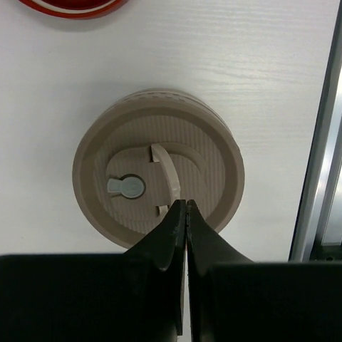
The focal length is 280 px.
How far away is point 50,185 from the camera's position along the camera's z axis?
25.5 cm

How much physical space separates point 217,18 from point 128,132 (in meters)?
0.110

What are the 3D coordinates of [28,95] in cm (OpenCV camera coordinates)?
(-11.3, -6.0, 22.4)

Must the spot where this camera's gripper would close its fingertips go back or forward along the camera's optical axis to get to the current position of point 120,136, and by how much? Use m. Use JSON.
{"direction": "forward", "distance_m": 0.030}

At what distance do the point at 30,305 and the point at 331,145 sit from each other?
26.4 cm

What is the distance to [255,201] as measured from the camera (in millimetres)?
262

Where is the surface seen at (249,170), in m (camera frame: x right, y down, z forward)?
(0.071, -0.001, 0.249)

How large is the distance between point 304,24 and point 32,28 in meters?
0.201

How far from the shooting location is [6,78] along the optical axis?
0.719ft

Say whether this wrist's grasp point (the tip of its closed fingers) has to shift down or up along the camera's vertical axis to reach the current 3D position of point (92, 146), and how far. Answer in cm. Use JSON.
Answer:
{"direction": "up", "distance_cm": 3.5}

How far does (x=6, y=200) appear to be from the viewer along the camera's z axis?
261mm

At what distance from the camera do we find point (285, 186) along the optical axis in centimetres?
25.6

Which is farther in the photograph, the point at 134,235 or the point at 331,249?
the point at 331,249

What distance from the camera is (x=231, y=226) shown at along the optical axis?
0.272m

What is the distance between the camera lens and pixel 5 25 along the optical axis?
205 millimetres

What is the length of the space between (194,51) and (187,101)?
66mm

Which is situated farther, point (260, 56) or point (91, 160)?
point (260, 56)

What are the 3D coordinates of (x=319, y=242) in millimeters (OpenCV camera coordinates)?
(153, 74, 280)

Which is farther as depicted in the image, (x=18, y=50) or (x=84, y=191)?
(x=18, y=50)

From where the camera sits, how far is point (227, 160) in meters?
0.182

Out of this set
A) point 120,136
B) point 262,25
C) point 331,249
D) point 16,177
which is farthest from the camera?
point 331,249

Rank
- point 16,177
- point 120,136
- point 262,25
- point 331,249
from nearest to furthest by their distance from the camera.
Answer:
point 120,136
point 262,25
point 16,177
point 331,249

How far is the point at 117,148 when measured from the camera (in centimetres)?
18.1

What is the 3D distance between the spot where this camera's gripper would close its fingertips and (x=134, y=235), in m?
0.070

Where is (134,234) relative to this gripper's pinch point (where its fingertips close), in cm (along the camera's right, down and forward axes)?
(-3.4, 2.6, 5.5)

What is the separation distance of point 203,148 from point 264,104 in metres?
0.083

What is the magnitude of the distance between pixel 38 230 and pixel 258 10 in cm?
27.1
